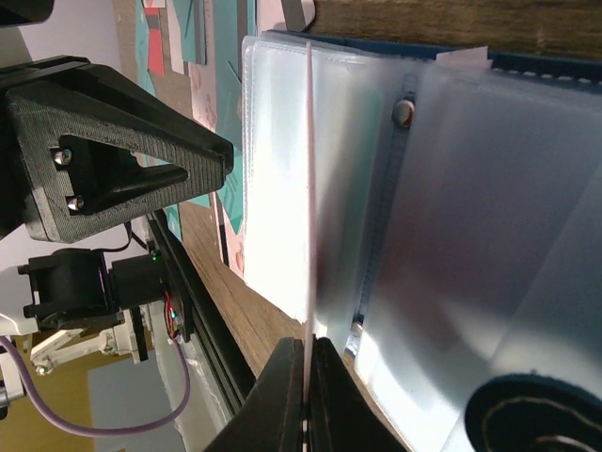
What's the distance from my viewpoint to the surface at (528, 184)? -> Maybe 6.3 cm.
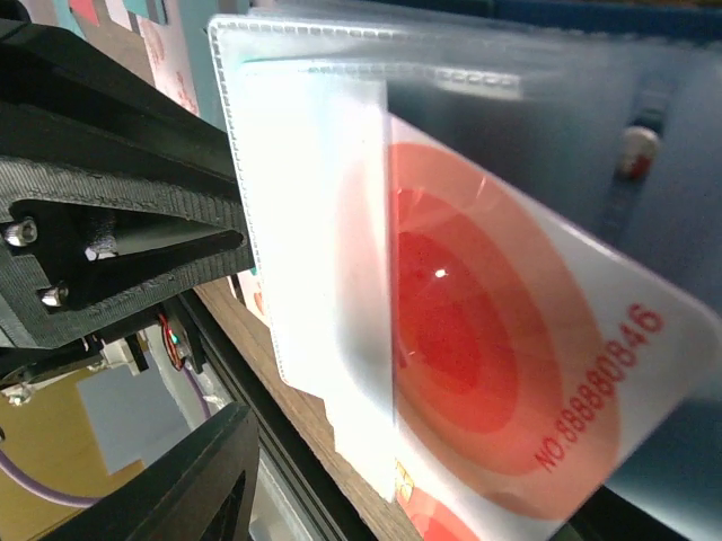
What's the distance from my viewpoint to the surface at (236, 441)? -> Maybe 8.4 cm.
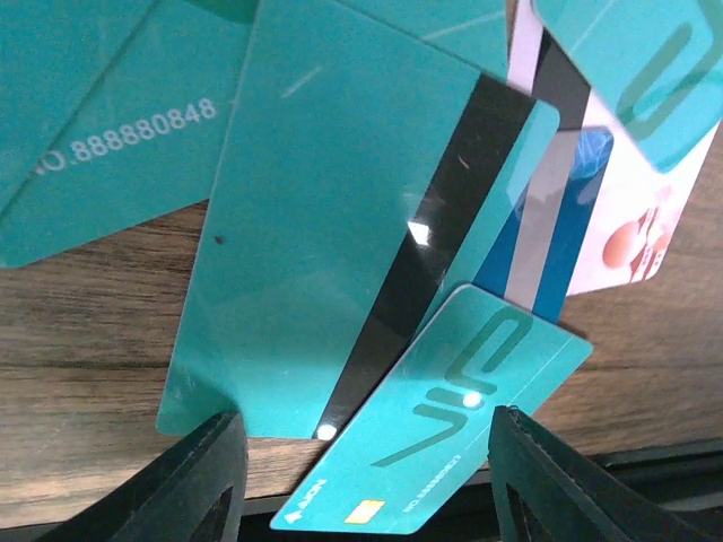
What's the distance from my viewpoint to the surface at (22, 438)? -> Maybe 8.2 cm.
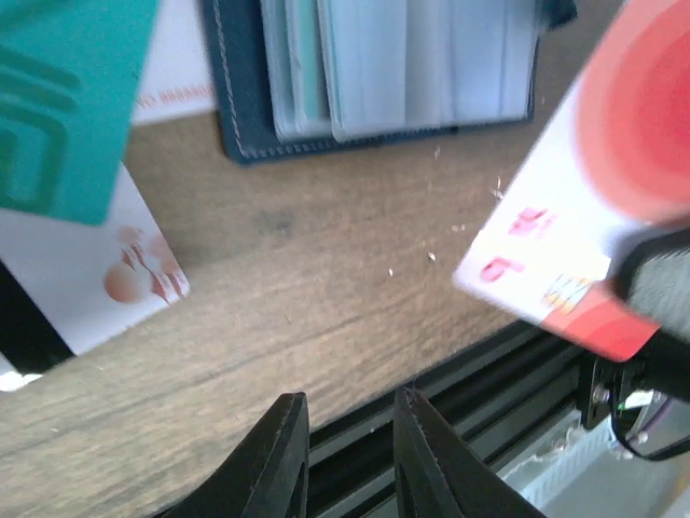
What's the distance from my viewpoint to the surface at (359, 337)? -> Maybe 17.9 cm.
